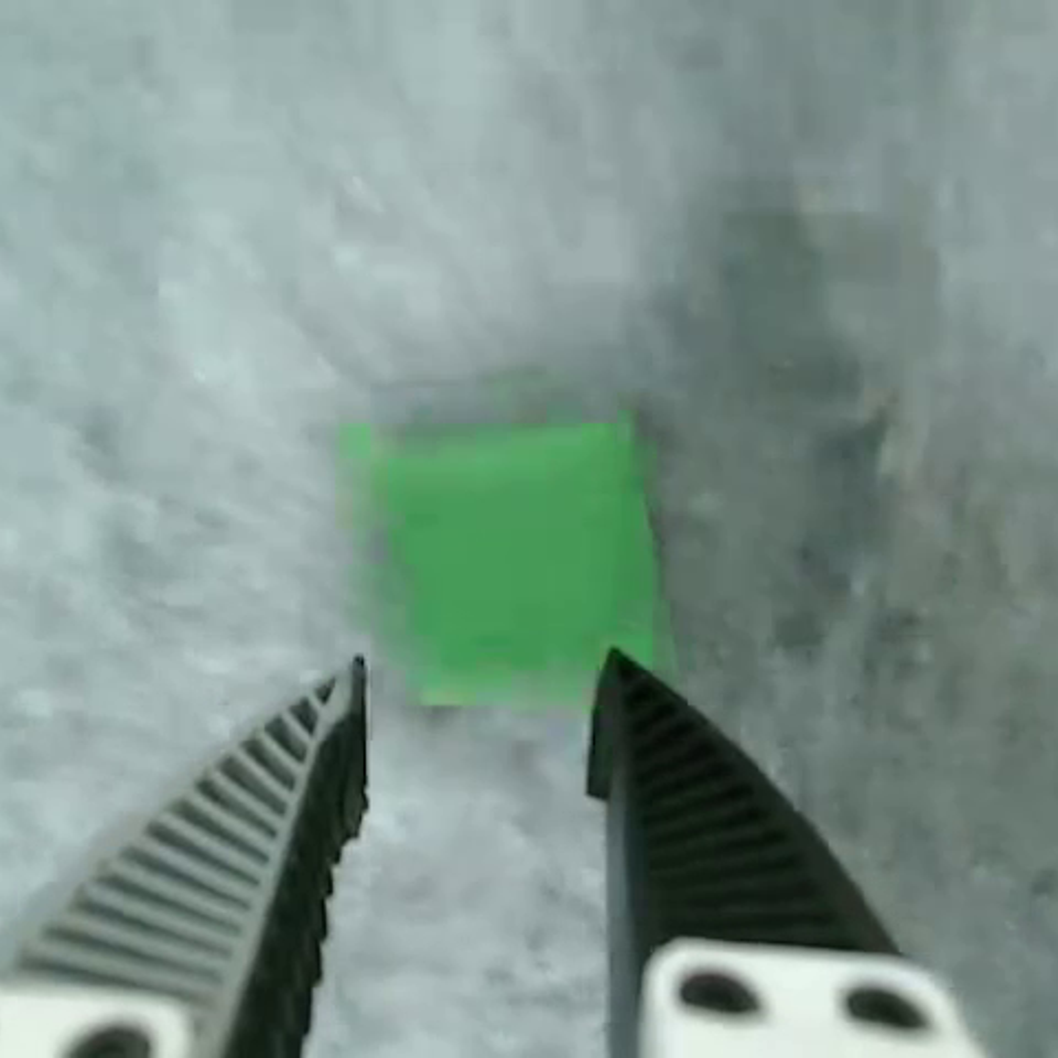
Query: The green square — how wide is it in reality? Answer in metres.
Result: 0.040 m
Query: Please tell me the depth of the green square as seen from the camera. Answer in metres.
Result: 0.139 m
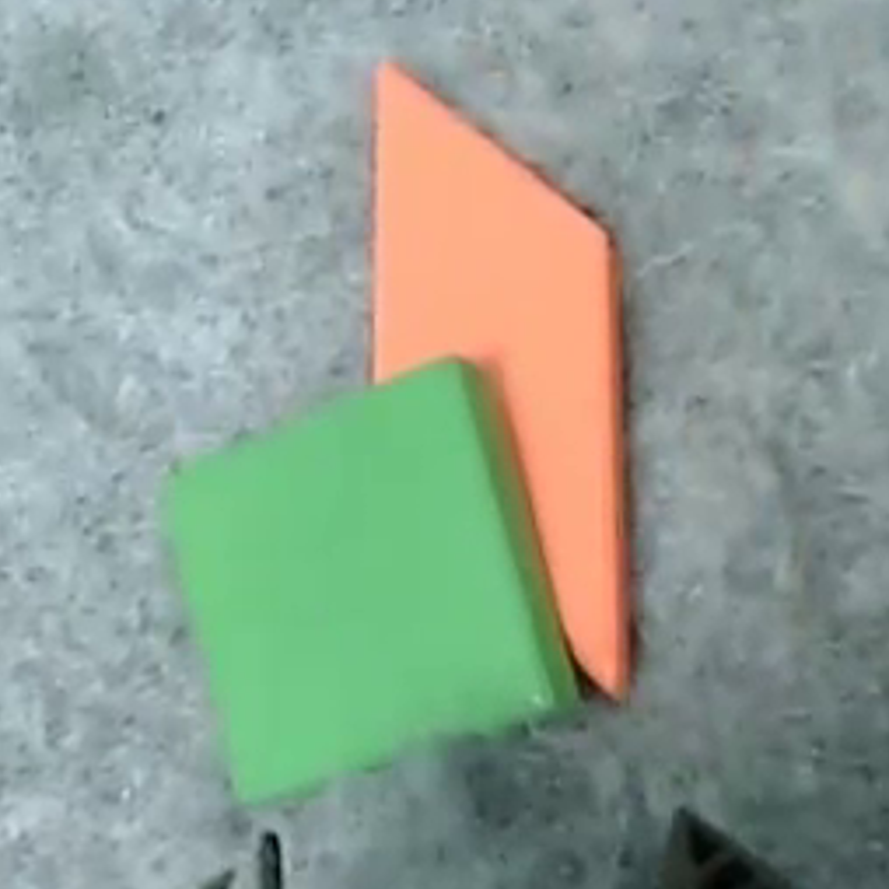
Query: Please tell me the depth of the green square as seen from the camera. Answer in metres.
Result: 0.150 m
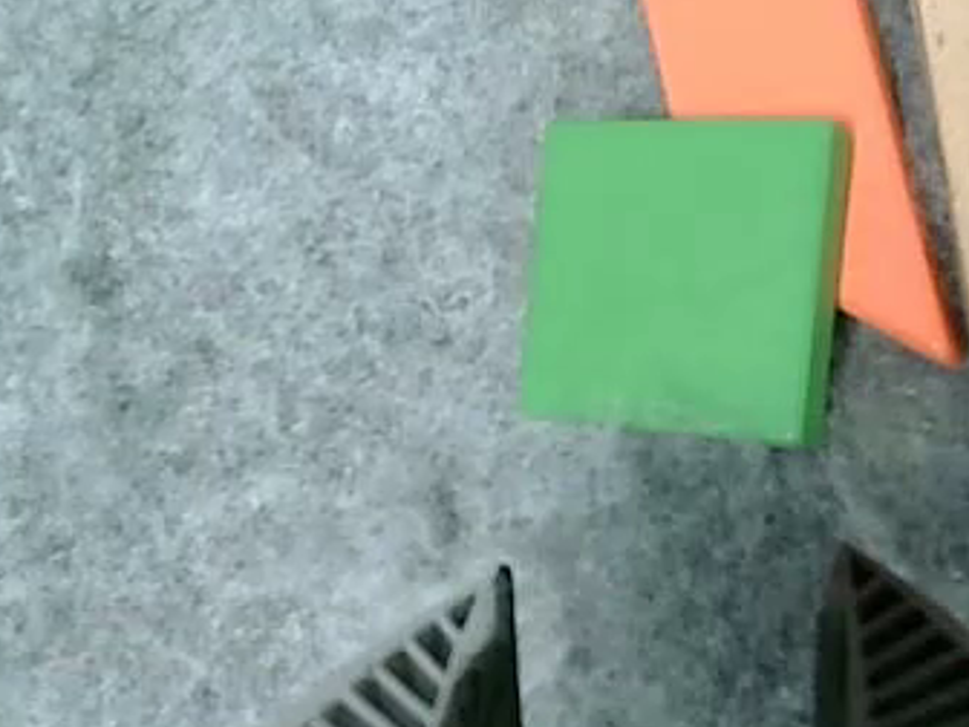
Query: Please tell me the depth of the orange parallelogram as seen from the camera. Answer in metres.
Result: 0.154 m
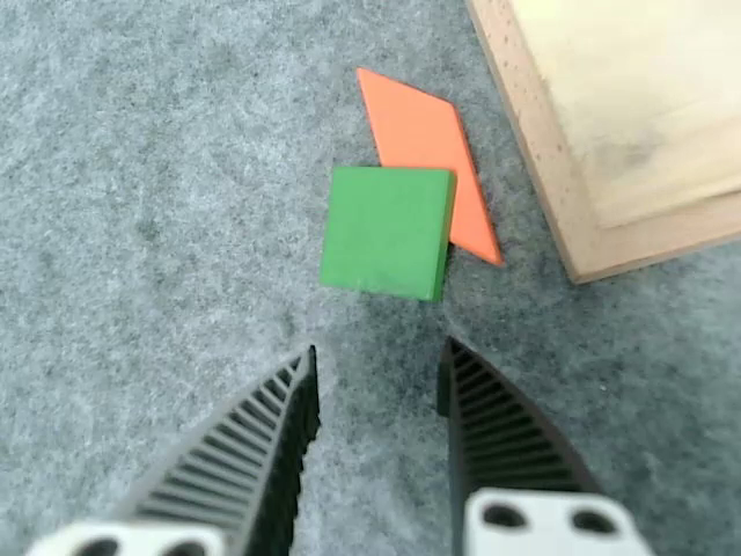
Query: Please tell me the depth of the green square as seen from the camera. Answer in metres.
Result: 0.143 m
